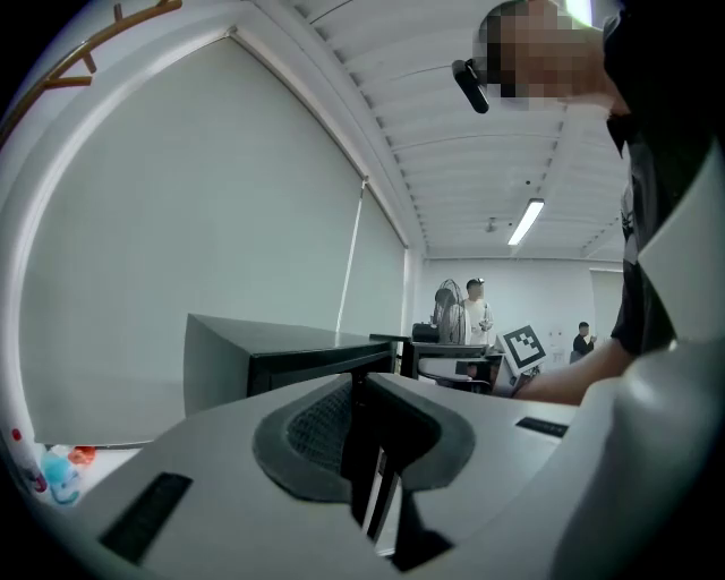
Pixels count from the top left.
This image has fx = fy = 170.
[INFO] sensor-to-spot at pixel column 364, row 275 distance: 1.7m
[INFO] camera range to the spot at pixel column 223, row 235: 0.6m
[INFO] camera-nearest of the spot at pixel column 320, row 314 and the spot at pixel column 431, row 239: The spot at pixel column 320, row 314
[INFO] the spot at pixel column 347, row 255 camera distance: 1.5m
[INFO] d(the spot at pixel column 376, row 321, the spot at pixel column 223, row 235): 1.8m
